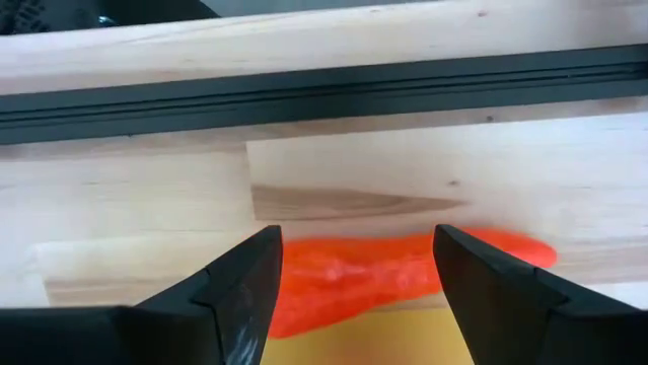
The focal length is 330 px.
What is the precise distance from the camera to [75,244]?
6.56 inches

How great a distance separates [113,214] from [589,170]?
23.9cm

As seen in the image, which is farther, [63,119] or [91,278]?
[91,278]

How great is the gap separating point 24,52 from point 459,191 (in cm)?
20.8

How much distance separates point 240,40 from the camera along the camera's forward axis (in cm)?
14.1

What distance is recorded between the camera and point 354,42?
141 millimetres

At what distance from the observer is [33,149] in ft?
0.51

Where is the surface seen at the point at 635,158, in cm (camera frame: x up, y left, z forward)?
(1.2, -15.5, 16.1)

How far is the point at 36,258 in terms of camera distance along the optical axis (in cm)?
16.8

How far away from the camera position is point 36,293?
0.17 m

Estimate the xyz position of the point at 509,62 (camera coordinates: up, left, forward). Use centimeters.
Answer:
(4.9, -7.5, 13.2)

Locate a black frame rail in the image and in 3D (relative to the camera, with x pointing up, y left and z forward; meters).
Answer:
(325, 96), at (0.035, 0.000, 0.136)

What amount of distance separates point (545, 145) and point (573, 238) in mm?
55

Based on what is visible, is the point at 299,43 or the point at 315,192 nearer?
the point at 299,43

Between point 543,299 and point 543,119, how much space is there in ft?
0.41

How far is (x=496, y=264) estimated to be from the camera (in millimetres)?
75

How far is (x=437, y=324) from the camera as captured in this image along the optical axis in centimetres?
17.5

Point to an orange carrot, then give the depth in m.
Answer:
(407, 274), 0.154 m
